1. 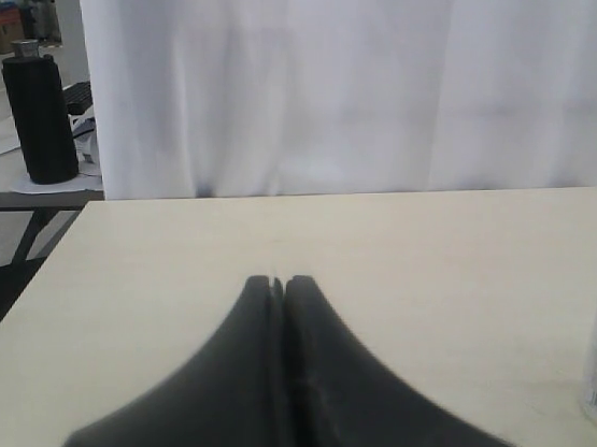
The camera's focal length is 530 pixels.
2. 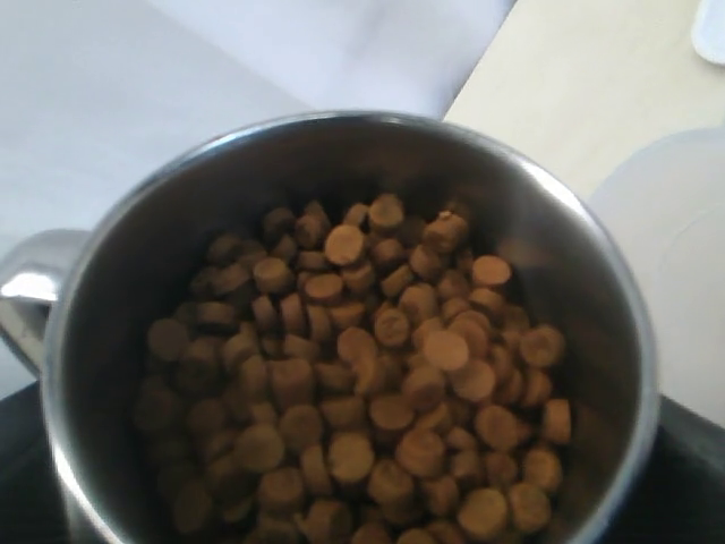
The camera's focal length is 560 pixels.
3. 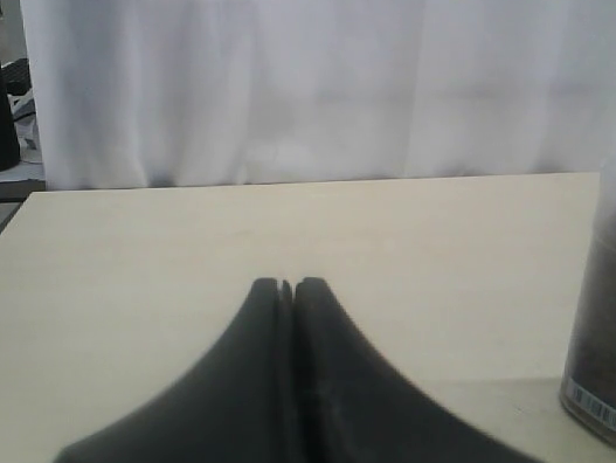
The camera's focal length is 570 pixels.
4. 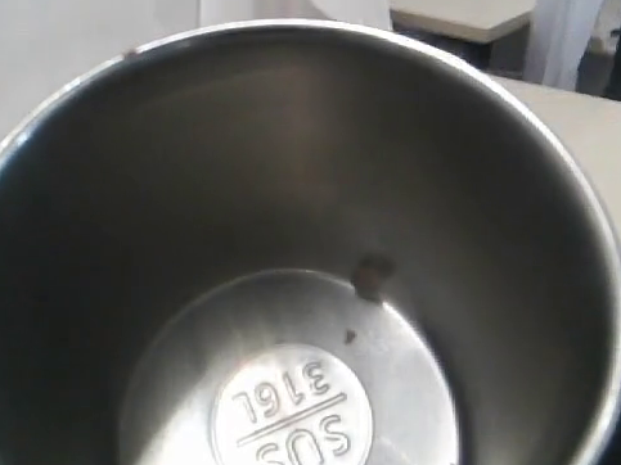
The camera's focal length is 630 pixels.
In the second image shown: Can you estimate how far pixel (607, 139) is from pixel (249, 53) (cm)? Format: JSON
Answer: {"answer_cm": 26.4}
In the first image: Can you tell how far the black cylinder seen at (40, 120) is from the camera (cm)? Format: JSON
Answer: {"answer_cm": 70.0}
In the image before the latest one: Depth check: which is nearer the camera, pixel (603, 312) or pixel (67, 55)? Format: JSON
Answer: {"answer": "pixel (603, 312)"}
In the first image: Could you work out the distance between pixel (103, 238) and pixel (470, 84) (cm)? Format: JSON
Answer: {"answer_cm": 46.0}
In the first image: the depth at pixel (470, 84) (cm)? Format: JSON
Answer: {"answer_cm": 62.7}
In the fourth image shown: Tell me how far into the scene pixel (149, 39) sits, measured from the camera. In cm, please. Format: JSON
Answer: {"answer_cm": 55.2}
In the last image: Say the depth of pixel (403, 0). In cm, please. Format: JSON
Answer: {"answer_cm": 107.0}
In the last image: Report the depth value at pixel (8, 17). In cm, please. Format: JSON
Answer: {"answer_cm": 41.9}
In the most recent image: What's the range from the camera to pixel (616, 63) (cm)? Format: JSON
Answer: {"answer_cm": 72.2}
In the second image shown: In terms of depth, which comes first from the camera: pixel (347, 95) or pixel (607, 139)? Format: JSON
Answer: {"answer": "pixel (607, 139)"}
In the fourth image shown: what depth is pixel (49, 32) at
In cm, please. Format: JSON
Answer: {"answer_cm": 45.3}
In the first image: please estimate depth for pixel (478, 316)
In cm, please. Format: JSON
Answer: {"answer_cm": 47.1}
